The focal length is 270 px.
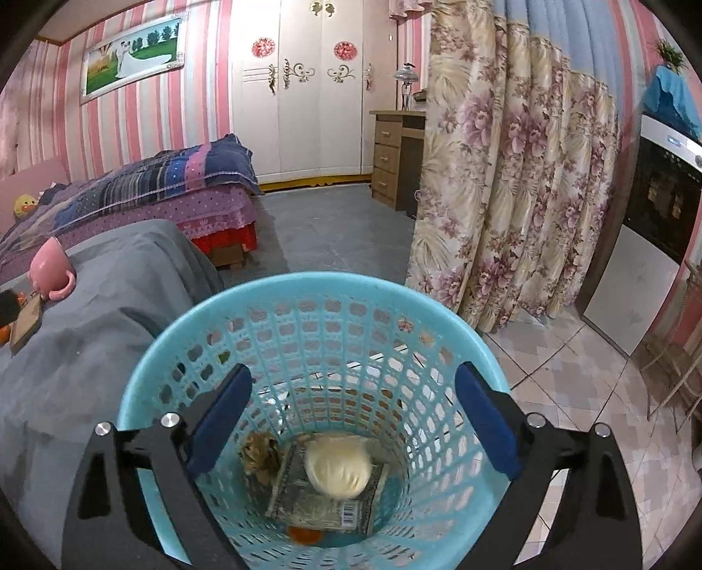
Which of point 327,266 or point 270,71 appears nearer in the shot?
point 327,266

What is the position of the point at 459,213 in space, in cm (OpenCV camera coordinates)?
(22.6, -15.6, 52.0)

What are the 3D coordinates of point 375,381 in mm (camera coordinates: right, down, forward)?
(26, 100, 277)

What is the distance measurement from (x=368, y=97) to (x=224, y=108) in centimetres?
150.1

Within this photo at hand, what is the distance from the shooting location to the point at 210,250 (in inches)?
41.45

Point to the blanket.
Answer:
[110, 316]

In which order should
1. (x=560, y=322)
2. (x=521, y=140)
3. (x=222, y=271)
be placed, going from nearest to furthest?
(x=521, y=140) → (x=560, y=322) → (x=222, y=271)

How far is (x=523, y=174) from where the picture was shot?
516 mm

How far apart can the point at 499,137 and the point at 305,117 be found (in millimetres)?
2155

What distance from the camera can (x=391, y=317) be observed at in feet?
0.77

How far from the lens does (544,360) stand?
768mm

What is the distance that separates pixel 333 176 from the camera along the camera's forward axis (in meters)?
2.48

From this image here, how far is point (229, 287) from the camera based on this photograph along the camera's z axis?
109.0cm

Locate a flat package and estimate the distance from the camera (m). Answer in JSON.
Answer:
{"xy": [325, 509], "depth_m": 0.216}

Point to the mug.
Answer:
(48,268)

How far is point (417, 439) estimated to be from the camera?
0.24 meters

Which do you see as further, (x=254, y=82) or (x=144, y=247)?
(x=254, y=82)

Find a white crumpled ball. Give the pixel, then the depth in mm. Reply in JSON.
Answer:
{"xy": [338, 467], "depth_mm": 245}

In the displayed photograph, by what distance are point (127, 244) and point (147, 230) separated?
4.5 centimetres

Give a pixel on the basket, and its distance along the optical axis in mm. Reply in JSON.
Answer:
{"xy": [272, 303], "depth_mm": 238}

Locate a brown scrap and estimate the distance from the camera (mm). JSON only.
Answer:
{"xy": [259, 456], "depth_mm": 237}

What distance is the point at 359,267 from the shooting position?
4.113ft

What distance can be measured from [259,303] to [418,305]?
0.454 feet
